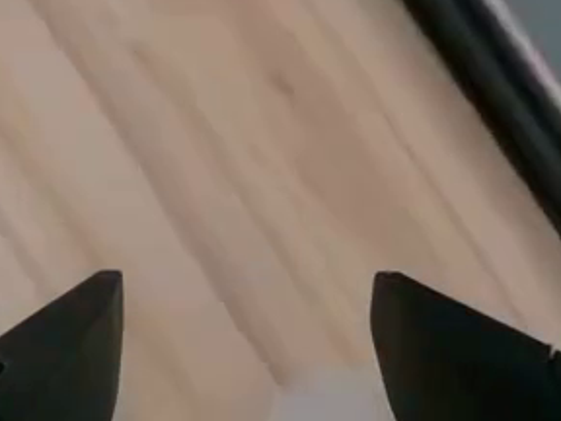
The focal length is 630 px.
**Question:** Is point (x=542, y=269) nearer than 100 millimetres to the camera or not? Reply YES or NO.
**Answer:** NO

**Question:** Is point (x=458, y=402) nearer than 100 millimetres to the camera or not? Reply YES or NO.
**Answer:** YES

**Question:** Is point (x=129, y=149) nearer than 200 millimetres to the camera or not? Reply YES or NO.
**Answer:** NO

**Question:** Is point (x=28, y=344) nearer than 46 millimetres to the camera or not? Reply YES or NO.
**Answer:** NO

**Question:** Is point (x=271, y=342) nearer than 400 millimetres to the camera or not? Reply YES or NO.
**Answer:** YES

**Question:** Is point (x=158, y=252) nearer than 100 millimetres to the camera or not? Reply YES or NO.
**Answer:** NO

